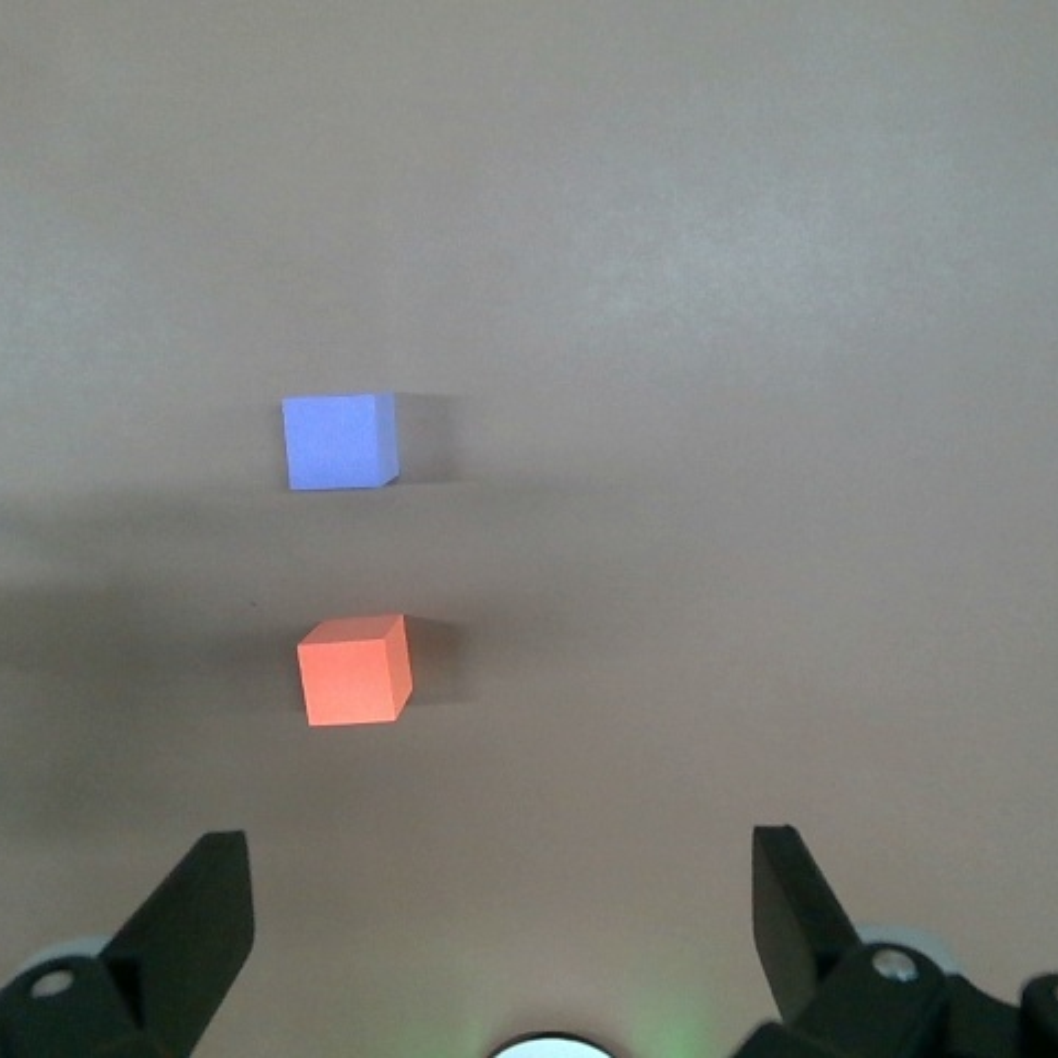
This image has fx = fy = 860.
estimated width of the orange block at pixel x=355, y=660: 7.7 cm
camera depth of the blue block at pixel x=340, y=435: 55.6 cm
